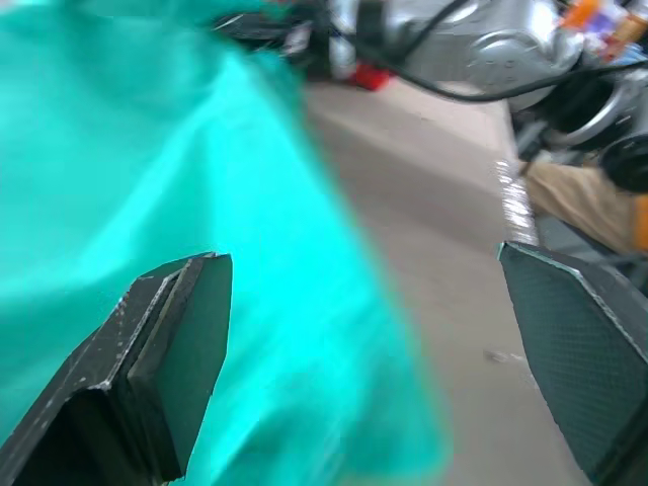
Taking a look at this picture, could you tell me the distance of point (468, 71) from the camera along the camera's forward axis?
0.271 m

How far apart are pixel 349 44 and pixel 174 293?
261 millimetres

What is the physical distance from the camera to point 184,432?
2.65 inches

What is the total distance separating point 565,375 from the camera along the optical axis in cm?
7.3

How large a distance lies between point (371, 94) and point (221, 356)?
0.340 meters

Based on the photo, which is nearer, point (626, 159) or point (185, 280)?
point (185, 280)

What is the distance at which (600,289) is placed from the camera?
0.222 feet

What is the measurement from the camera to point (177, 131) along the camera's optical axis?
0.187 metres

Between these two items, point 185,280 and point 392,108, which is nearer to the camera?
point 185,280

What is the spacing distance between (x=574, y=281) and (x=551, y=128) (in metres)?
0.285

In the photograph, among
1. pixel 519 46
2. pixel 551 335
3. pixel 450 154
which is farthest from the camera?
pixel 450 154

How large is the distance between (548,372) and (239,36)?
0.267 m

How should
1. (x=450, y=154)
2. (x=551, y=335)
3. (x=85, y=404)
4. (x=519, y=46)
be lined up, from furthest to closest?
(x=450, y=154) → (x=519, y=46) → (x=551, y=335) → (x=85, y=404)

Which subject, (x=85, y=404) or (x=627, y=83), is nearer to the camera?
(x=85, y=404)

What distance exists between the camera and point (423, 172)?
31.4 cm

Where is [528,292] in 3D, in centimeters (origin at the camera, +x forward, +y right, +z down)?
(8.9, 4.5, 1.1)

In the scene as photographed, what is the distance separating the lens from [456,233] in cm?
27.4

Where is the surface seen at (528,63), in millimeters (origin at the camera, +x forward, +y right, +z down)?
(259, 131, -117)

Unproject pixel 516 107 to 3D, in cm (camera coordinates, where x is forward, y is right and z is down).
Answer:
(30.1, 14.4, -10.2)

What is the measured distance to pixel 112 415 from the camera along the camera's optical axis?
0.056 metres

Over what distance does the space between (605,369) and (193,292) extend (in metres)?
0.069

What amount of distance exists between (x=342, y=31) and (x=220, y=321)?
0.796 ft

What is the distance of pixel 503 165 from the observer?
0.376 m
